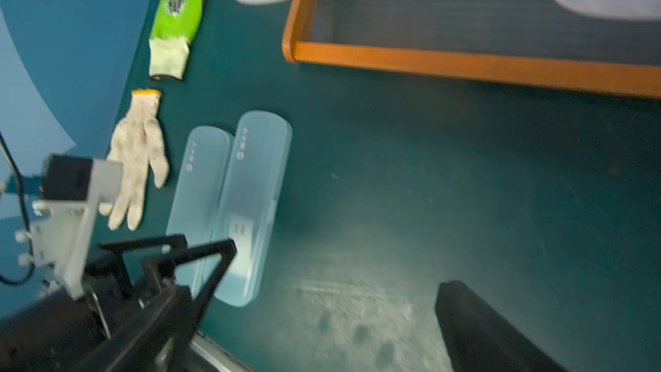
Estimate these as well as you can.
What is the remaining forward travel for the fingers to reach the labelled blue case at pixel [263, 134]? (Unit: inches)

10

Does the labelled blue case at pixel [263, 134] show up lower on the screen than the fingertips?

no

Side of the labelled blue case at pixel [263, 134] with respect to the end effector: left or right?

left

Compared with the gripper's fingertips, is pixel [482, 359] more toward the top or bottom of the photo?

bottom

